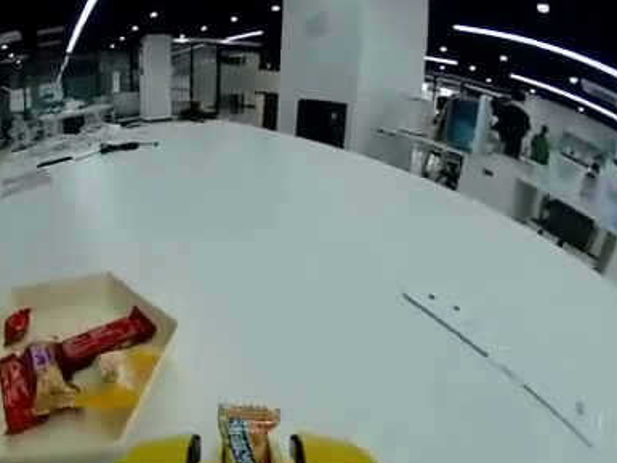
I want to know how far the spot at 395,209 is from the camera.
Roughly 68.1 cm.

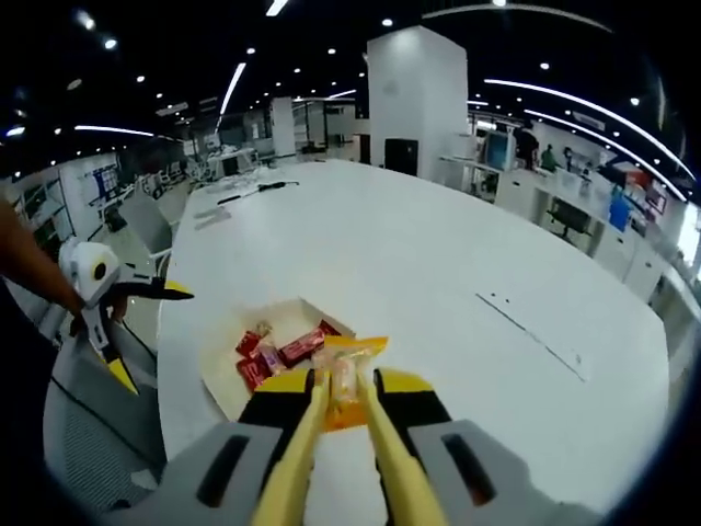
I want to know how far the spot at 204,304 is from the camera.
Roughly 39.3 cm.

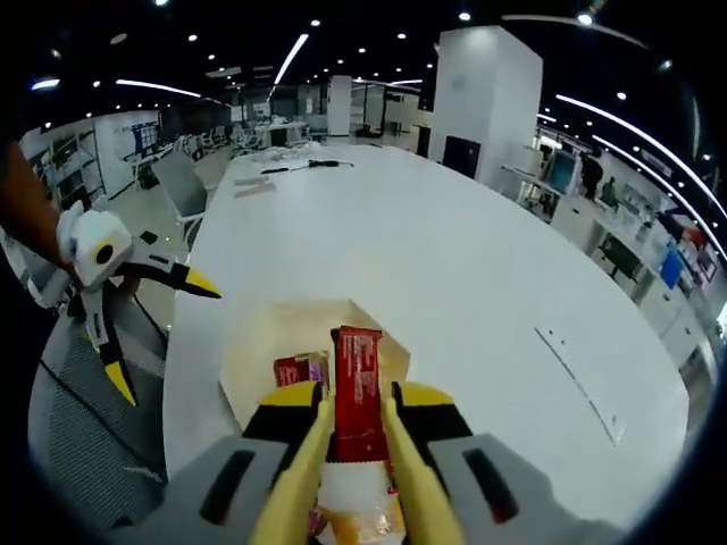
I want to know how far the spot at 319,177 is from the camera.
Roughly 86.2 cm.

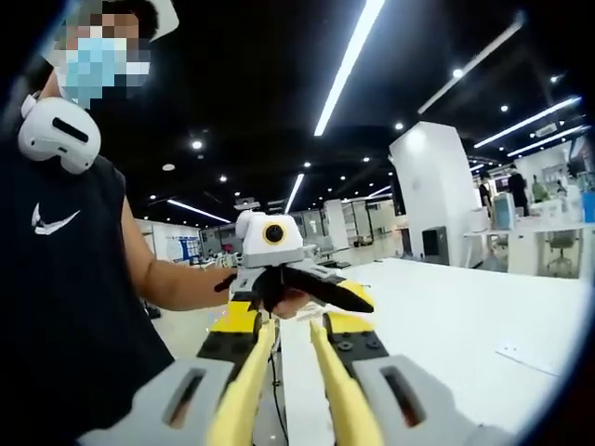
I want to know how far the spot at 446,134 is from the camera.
Roughly 229.2 cm.

